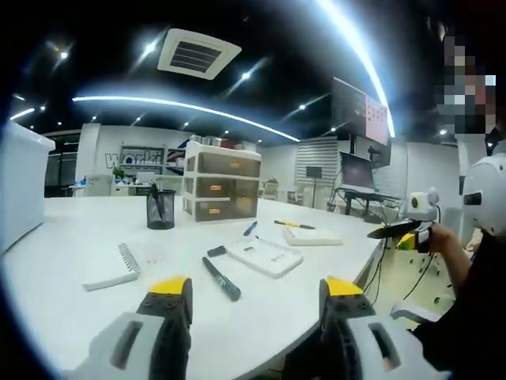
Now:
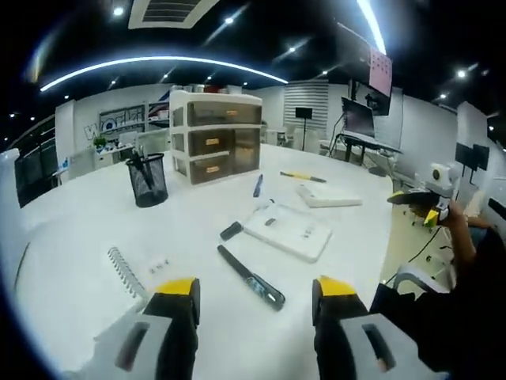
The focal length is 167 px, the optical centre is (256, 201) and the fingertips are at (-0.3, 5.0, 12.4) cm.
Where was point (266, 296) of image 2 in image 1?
[226, 288]
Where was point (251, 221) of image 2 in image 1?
[233, 247]
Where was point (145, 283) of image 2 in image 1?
[141, 266]
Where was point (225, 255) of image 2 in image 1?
[207, 263]
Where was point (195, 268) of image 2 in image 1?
[182, 268]
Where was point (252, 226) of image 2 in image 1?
[233, 249]
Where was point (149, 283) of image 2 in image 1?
[145, 267]
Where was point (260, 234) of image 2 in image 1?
[237, 255]
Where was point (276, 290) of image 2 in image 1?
[236, 286]
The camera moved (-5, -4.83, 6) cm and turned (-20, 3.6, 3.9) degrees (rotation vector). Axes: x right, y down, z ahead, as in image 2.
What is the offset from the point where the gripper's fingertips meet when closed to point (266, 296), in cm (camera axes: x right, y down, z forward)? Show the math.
Same point in image 1: (226, 288)
Lens distortion: large, but it has little effect on this depth
Without the rotation = (226, 288) rotated by (20, -3.6, -3.9) degrees = (222, 226)
Parallax in y = 226 - 296 = -70 px
Pixels from centre = 226 - 201 = 25 px
Depth = (focal length * move down - pixels from centre * move ahead) / parallax = (167 * (-4.83) - 25 * 6) / (-70) = (-806.61 - 150) / (-70) = -956.61 / (-70) = 13.7 cm
Right of the camera: about 1.0 cm
Down from the camera: about 8.8 cm
From the fingertips = (right, down, depth) - fingertips = (1.0, 8.8, 13.7) - (-0.3, 5.0, 12.4) = (1.3, 3.8, 1.3) cm
Between the fingers? no
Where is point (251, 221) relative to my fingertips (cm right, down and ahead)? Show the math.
Same point in image 1: (233, 247)
Lens distortion: small
Without the rotation = (233, 247) rotated by (20, -3.6, -3.9) degrees = (224, 190)
Parallax in y = 190 - 221 = -31 px
Pixels from centre = 190 - 201 = -11 px
Depth = (focal length * move down - pixels from centre * move ahead) / parallax = (167 * (-4.83) - (-11) * 6) / (-31) = (-806.61 - (-66)) / (-31) = -740.61 / (-31) = 23.9 cm
Right of the camera = (x - centre x) * depth / focal length = (251 - 256) * 23.9 / 167 = -0.7 cm
Down from the camera = (y - centre y) * depth / focal length = (221 - 201) * 23.9 / 167 = 2.9 cm
From the fingertips = (right, down, depth) - fingertips = (-0.7, 2.9, 23.9) - (-0.3, 5.0, 12.4) = (-0.4, -2.1, 11.5) cm
Between the fingers? no
